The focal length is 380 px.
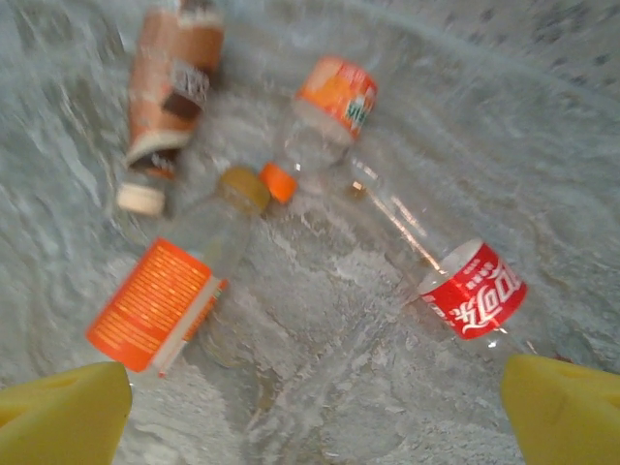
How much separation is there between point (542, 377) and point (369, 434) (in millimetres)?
243

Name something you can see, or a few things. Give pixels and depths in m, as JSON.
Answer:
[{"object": "round red-label bottle", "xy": [475, 291], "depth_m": 0.253}]

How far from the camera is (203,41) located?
0.278 meters

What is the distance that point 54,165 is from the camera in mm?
301

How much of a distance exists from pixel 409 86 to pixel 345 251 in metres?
0.165

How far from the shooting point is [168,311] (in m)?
0.234

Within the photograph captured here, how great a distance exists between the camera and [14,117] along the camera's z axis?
0.304 m

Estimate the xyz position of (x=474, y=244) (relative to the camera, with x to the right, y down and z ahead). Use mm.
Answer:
(114, 8, 265)

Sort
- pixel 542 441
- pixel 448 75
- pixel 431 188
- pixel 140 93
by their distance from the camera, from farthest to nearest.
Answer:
pixel 448 75 → pixel 431 188 → pixel 140 93 → pixel 542 441

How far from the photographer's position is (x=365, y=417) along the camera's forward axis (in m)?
0.289

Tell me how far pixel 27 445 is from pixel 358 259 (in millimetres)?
263

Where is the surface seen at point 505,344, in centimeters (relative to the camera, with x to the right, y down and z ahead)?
(16.0, 9.2, 31.0)

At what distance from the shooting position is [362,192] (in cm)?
32.2

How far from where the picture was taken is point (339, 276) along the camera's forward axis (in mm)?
307

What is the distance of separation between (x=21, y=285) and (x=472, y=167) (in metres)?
0.379

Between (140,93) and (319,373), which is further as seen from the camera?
(319,373)

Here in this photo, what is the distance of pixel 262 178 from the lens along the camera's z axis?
11.14 inches

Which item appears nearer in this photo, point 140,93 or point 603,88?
point 140,93
